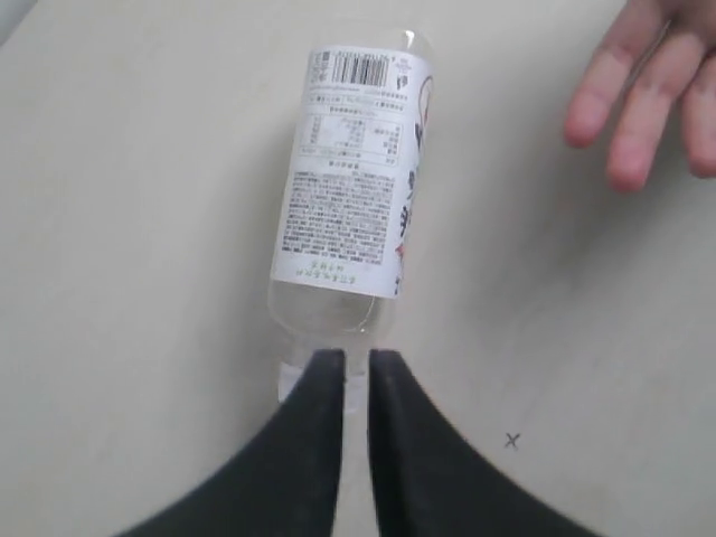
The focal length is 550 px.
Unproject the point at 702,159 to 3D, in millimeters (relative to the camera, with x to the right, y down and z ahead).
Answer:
(127, -31, 204)

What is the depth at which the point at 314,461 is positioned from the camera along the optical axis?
0.274ft

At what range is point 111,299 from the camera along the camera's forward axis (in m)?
0.320

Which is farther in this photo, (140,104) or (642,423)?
(140,104)

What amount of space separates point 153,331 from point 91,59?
170mm

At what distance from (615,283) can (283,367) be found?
172mm

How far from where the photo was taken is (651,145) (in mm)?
209

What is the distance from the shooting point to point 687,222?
28.1 centimetres

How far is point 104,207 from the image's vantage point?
0.327m

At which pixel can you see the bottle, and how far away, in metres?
(347, 201), 0.243 metres

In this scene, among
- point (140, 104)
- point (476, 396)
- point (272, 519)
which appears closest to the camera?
point (272, 519)

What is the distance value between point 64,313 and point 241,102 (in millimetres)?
160

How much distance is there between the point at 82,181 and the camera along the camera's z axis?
33.1 cm

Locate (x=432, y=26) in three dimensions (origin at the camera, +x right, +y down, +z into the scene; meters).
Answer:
(0.043, -0.122, 0.311)

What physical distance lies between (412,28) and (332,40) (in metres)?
0.079

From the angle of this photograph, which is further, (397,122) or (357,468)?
(357,468)

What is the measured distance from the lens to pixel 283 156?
1.035 ft

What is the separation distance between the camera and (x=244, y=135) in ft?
1.050
